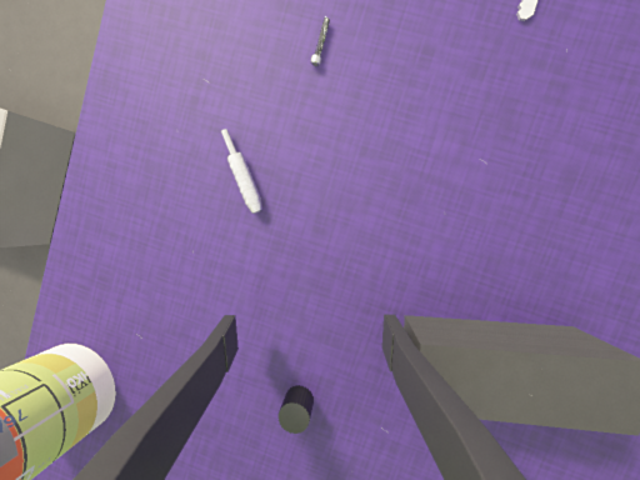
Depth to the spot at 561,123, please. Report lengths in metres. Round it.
0.17 metres
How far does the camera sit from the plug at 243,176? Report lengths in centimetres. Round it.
18 centimetres
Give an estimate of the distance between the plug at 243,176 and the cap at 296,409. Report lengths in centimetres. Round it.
15 centimetres
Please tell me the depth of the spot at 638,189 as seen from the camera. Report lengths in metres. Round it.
0.16 metres
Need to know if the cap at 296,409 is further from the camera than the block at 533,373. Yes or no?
yes
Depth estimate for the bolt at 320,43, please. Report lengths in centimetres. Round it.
17 centimetres
